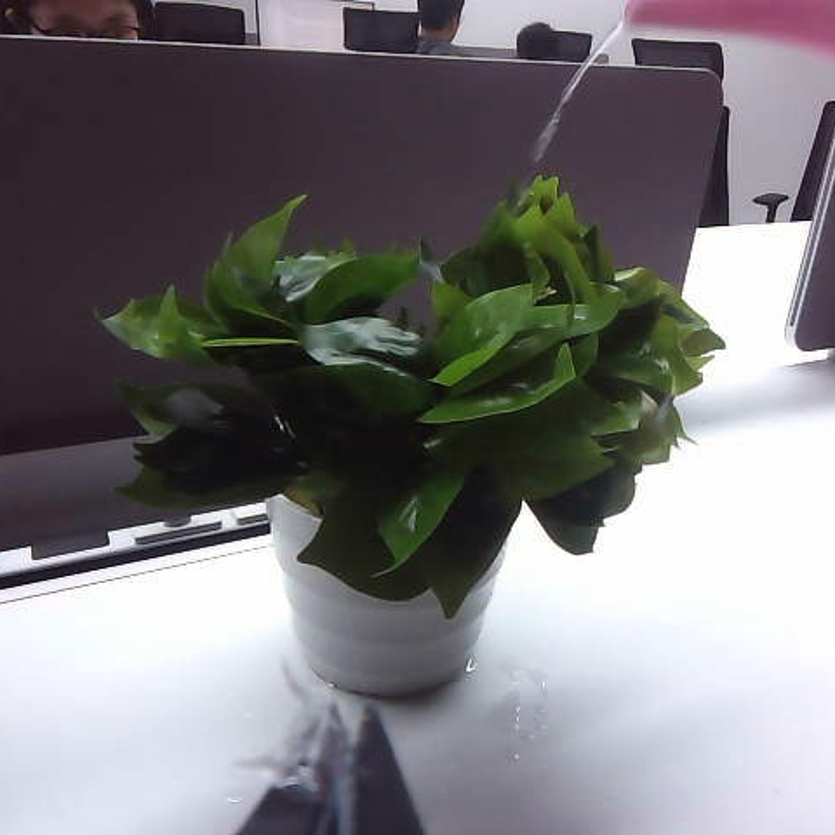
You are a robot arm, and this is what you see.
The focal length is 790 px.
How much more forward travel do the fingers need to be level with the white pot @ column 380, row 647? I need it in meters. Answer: Roughly 0.266 meters.
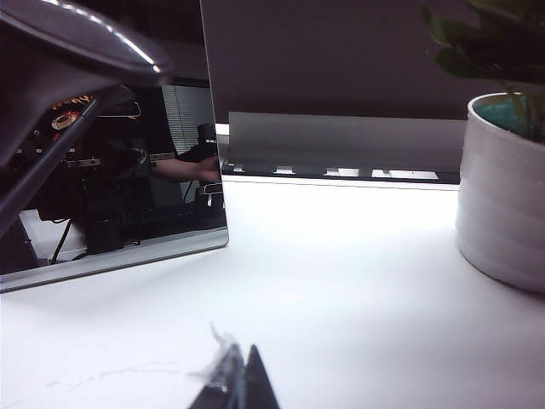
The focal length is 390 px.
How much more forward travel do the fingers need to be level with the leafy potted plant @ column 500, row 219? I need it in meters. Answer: Roughly 0.204 meters.
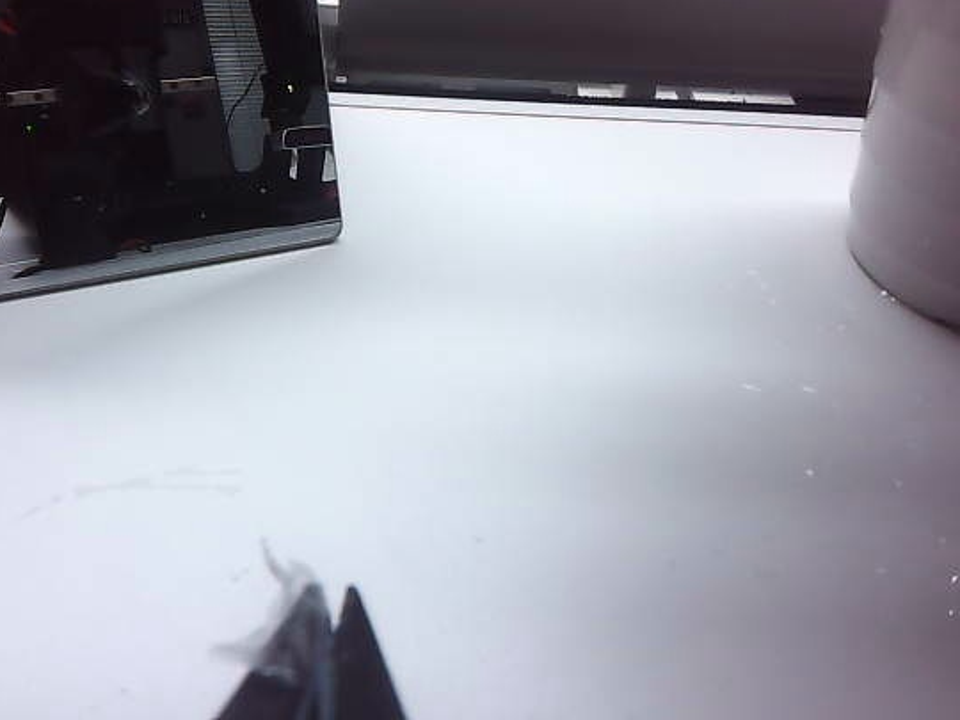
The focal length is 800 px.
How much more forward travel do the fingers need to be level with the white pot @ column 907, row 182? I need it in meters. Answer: Roughly 0.225 meters.
